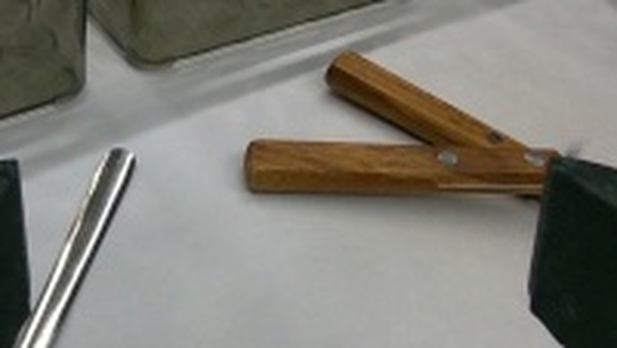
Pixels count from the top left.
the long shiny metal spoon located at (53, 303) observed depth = 6.4in
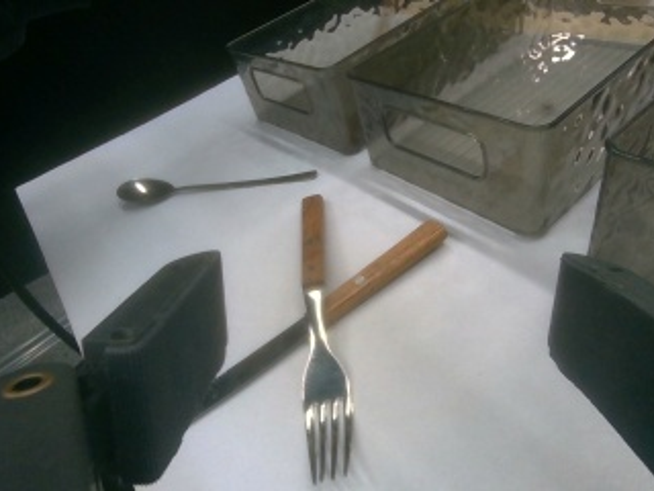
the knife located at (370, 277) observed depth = 10.1in
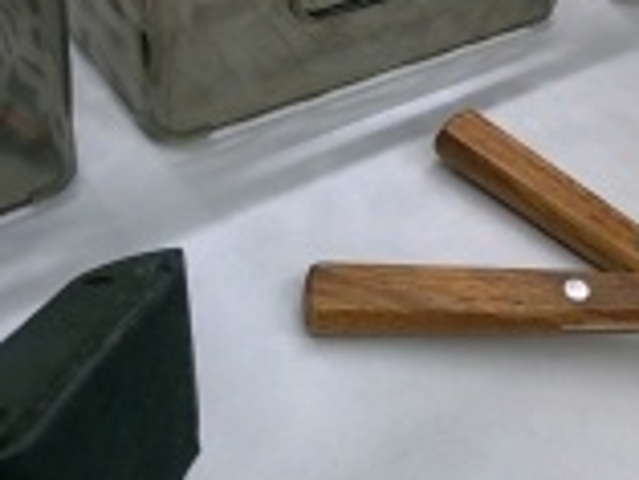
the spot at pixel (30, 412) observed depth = 2.8in
